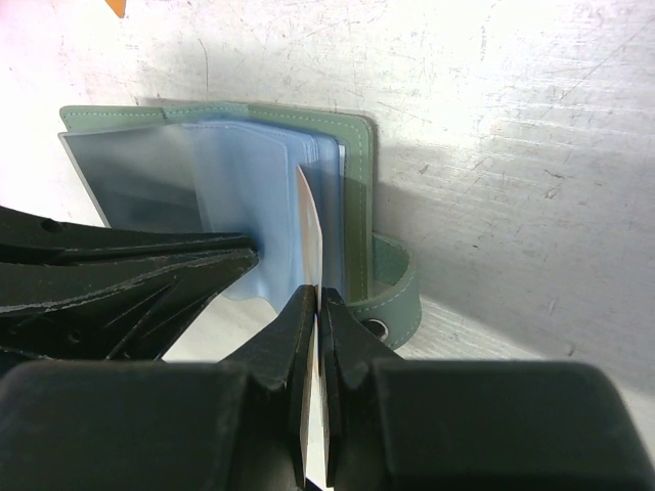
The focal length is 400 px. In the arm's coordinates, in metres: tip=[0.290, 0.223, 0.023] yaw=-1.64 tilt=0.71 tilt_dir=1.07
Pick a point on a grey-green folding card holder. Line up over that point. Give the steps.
Grey-green folding card holder: pixel (376, 258)
Where the gripper would land: (348, 269)
Offset right in the picture ≈ 0.011 m
Offset up in the picture ≈ 0.009 m
Picture right, in the arm's axes = (cos(yaw), sin(yaw)) = (cos(-1.64), sin(-1.64)) = (-0.069, -0.998)
Picture up, in the arm's axes = (-sin(yaw), cos(yaw)) = (0.998, -0.069)
Move = offset right * picture right + offset up * picture up = 0.011 * (-0.069, -0.998) + 0.009 * (0.998, -0.069) = (0.008, -0.012) m
Target = tip + move = (0.290, 0.223) + (0.008, -0.012) = (0.298, 0.211) m
Length of the move = sqrt(0.008^2 + (-0.012)^2) = 0.014 m
Already lined up (within 0.02 m)? 0.014 < 0.02, so yes
